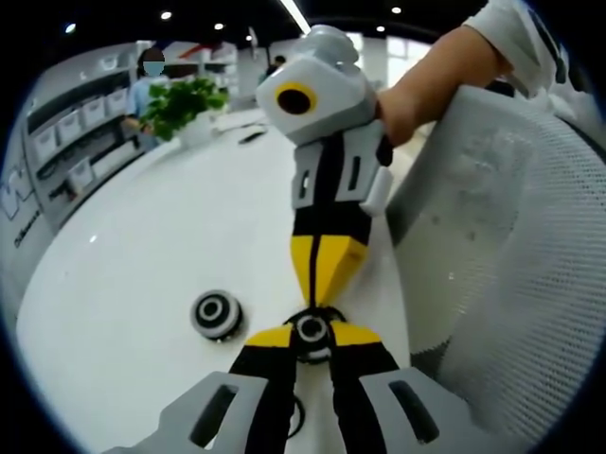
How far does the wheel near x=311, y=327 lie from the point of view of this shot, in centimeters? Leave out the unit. 12.8
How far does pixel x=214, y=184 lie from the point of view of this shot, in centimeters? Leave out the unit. 33.9
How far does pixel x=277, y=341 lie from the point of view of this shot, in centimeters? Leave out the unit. 8.5
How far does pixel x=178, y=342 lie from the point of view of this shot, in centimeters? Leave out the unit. 12.6
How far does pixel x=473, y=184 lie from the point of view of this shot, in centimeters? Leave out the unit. 14.0
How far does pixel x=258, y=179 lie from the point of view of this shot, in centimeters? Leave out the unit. 33.5
